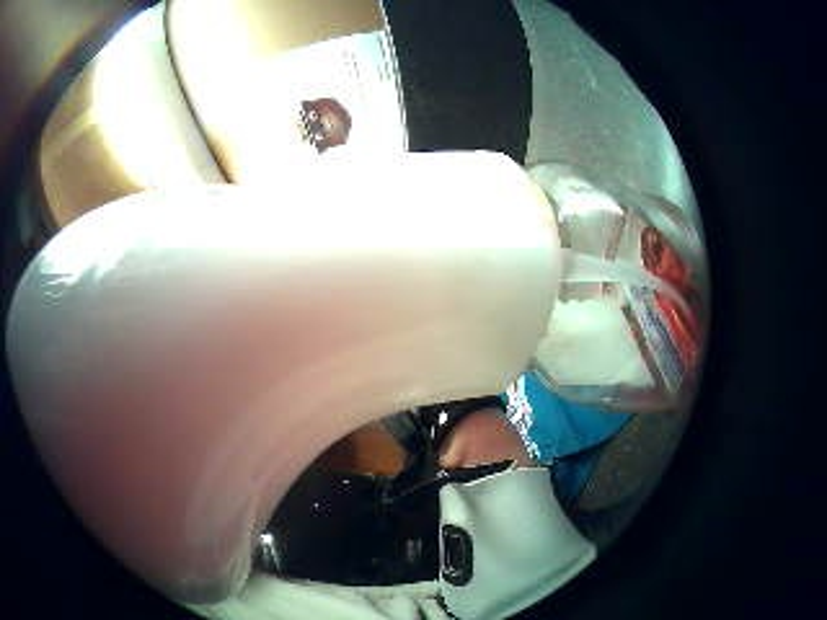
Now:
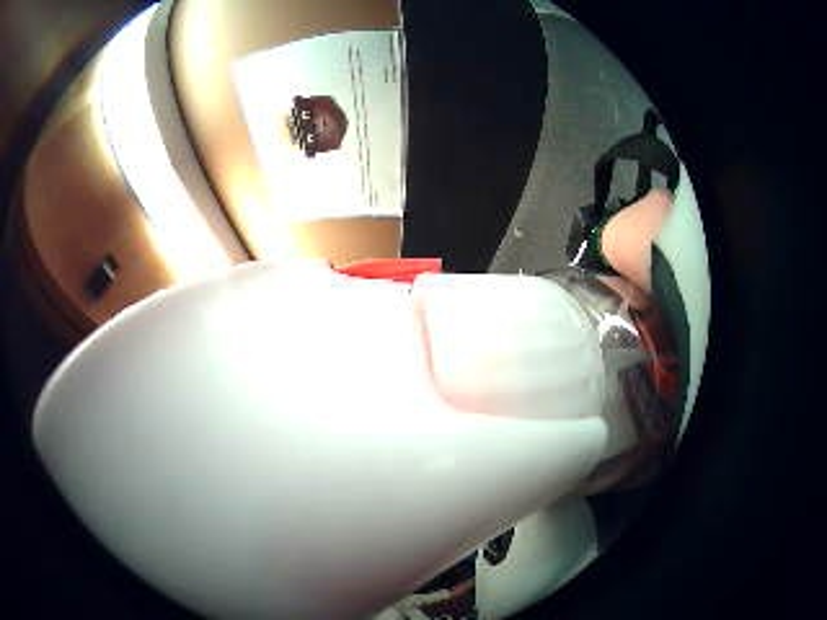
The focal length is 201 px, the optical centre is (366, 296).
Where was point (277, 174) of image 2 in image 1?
[291, 170]
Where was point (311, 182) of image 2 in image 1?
[322, 172]
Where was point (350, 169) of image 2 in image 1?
[356, 161]
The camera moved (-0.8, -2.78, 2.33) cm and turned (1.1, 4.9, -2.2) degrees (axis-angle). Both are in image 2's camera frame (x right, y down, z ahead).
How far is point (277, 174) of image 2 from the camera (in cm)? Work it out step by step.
Same point in image 1: (291, 170)
Lens distortion: too large to triangulate
Depth by eye: about 28.5 cm
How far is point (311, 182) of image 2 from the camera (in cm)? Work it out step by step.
Same point in image 1: (322, 172)
Lens distortion: too large to triangulate
Depth by eye: about 30.1 cm
